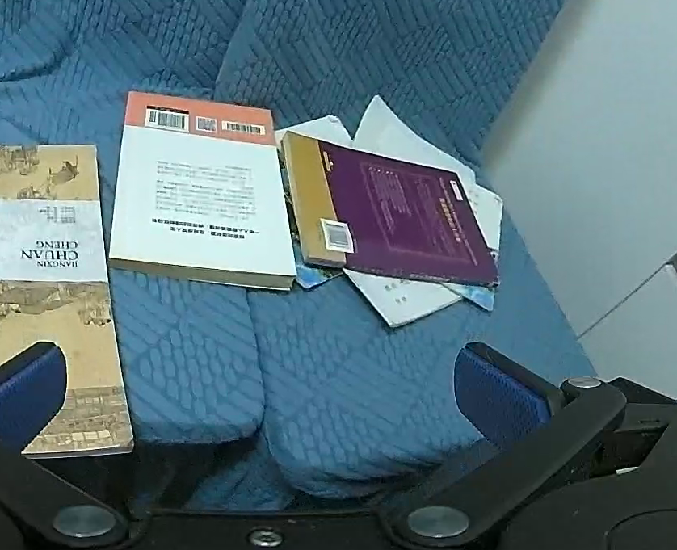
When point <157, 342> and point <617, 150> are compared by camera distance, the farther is point <617, 150>.
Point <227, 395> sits 41.6 cm from the camera.
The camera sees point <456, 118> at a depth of 72.7 cm.
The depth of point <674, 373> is 63.4 cm.
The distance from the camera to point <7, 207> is 41.0 cm.
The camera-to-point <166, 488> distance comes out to 49.8 cm.
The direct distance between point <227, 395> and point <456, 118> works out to 47.2 cm.
